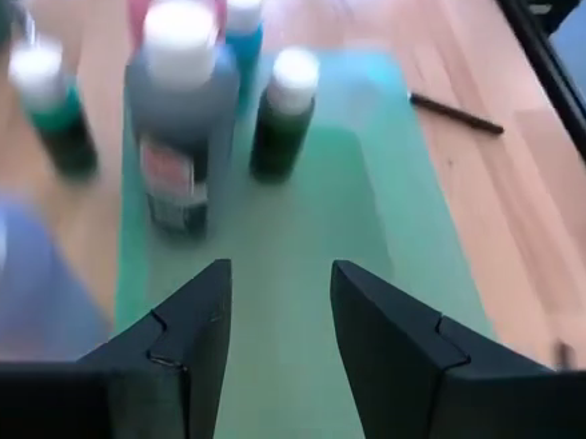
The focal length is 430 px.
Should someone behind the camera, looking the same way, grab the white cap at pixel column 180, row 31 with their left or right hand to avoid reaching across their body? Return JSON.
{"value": "left"}
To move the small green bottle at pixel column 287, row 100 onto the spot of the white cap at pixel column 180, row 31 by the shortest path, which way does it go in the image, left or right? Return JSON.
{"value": "left"}
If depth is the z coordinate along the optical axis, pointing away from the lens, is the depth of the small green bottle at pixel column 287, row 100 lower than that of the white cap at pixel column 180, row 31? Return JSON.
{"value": "no"}
